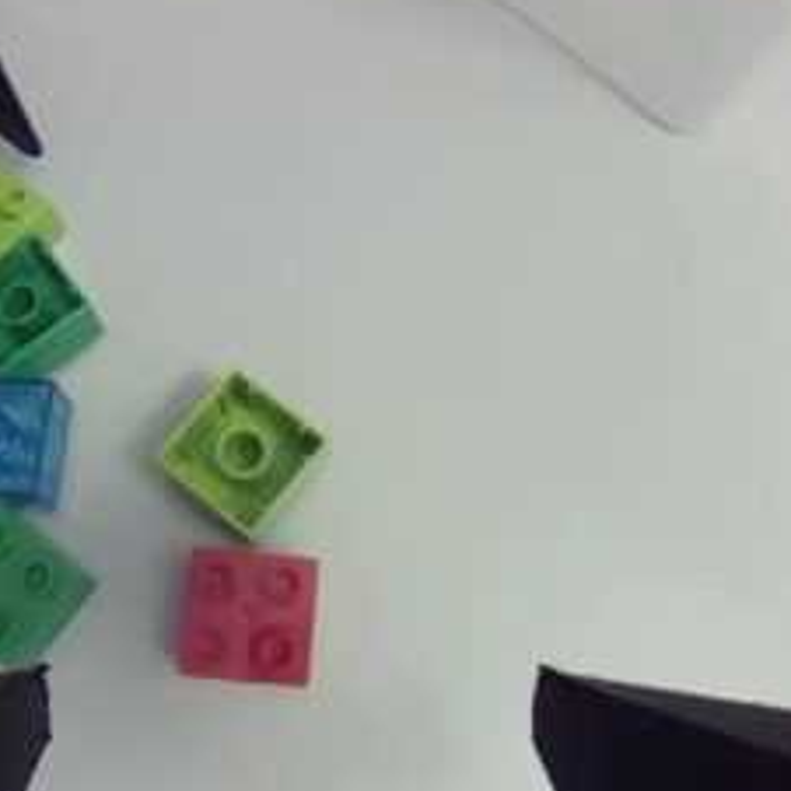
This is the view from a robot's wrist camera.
> Tell me the distance from the viewpoint to the red brick at pixel (253,610).
7.4 in
> Judging by the image, how wide do you think the red brick at pixel (253,610) is?
1.3 in
